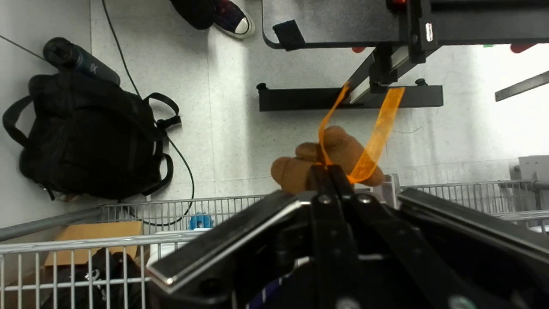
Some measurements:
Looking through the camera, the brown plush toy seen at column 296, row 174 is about 0.176 m away.
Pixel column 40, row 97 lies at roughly 0.711 m from the camera.
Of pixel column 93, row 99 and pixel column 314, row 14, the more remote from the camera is pixel column 93, row 99.
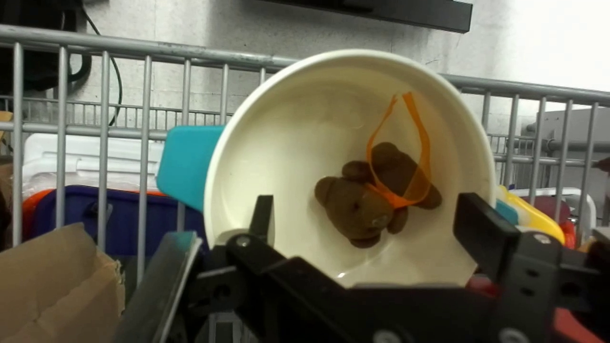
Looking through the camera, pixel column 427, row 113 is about 0.157 m away.
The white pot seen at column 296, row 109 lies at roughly 0.169 m from the camera.
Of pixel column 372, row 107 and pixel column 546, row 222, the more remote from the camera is pixel column 546, row 222.
